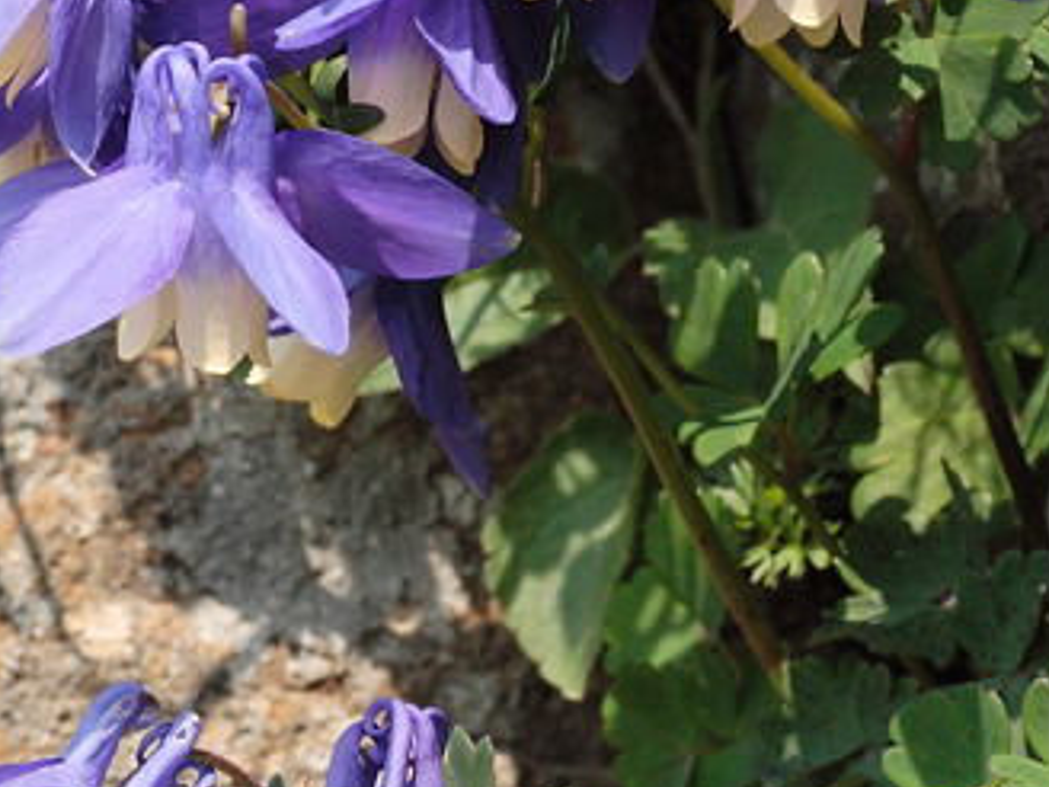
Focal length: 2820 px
Which one is deeper in the image, the purple columbine flower at (206,225) or the green leaf at (564,545)?
The green leaf.
Measure the width of the green leaf at (564,545) from the image.
0.018 m.
Depth of the green stem at (922,244) from the viewer?
0.299 m.
The purple columbine flower at (206,225) and the green leaf at (564,545): distance?
0.108 m.
